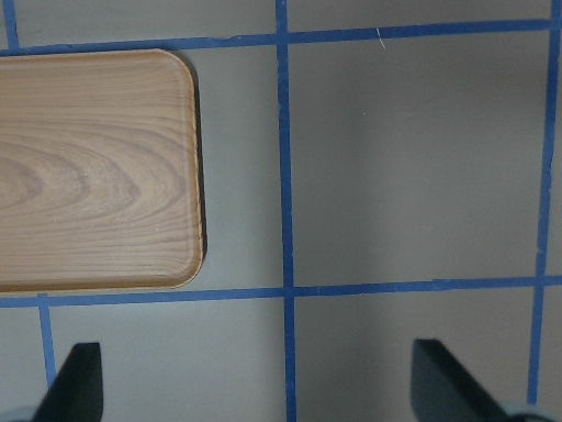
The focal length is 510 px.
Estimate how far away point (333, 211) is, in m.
0.49
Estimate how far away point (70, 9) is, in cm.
45.8
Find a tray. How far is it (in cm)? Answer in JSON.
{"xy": [33, 171], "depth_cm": 48.3}
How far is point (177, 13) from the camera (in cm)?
45.7
